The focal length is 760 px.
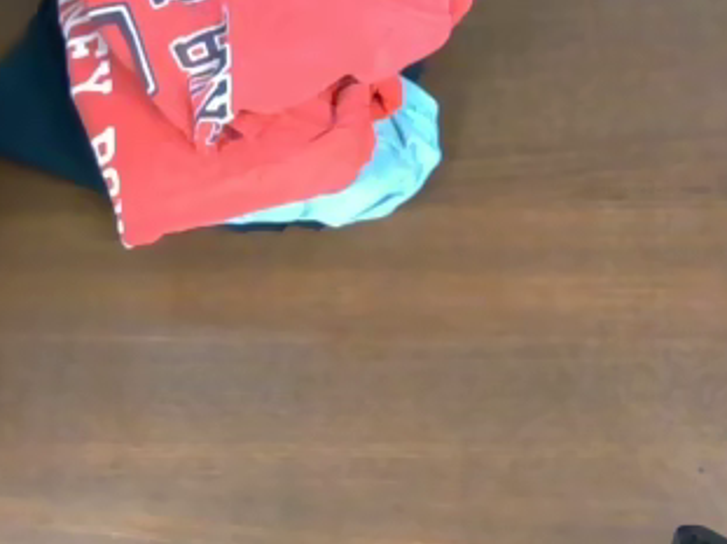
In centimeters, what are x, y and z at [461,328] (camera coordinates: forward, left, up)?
(48.5, -6.1, -3.6)

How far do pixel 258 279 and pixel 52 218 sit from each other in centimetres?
16.6

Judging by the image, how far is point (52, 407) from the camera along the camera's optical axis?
0.487 meters

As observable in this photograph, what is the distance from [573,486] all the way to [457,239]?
170 millimetres

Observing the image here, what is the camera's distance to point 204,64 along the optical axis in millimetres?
408

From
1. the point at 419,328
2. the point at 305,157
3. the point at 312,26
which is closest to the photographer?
the point at 312,26

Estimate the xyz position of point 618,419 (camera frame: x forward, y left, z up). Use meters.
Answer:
(0.456, -0.149, -0.087)

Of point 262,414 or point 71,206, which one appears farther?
point 71,206

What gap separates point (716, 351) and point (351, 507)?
0.774ft

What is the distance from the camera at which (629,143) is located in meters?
0.523

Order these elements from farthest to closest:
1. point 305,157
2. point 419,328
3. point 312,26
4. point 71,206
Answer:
point 71,206, point 419,328, point 305,157, point 312,26

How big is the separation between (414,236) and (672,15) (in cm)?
24.5

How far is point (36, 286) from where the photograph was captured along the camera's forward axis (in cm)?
52.2

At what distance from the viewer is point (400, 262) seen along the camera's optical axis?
0.504 metres

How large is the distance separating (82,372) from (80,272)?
0.243 feet

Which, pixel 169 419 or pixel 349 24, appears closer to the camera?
pixel 349 24

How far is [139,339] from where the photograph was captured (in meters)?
0.500

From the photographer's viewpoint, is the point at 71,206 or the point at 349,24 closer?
the point at 349,24

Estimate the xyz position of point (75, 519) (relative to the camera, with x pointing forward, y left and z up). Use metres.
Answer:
(0.458, 0.181, -0.156)

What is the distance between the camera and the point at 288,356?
0.487 m

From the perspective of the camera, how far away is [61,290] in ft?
1.701

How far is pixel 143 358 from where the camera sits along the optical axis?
0.495 meters

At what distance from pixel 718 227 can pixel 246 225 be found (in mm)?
304
